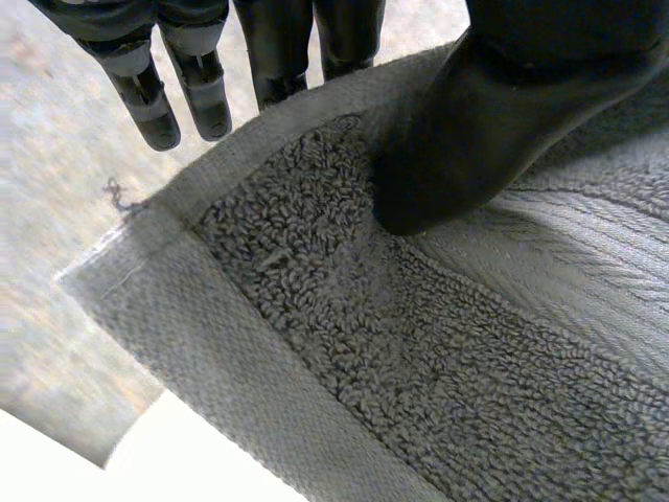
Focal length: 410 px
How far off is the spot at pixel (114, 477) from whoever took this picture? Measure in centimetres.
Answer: Its depth is about 48 centimetres.
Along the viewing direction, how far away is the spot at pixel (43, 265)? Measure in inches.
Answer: The camera is 19 inches from the spot at pixel (43, 265).
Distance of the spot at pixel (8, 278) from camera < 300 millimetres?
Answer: No.
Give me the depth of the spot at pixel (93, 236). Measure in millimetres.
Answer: Close to 514 millimetres.
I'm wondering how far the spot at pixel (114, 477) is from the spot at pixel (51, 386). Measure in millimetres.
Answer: 141 millimetres or so.
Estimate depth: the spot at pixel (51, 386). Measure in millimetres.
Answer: Its depth is about 513 millimetres.
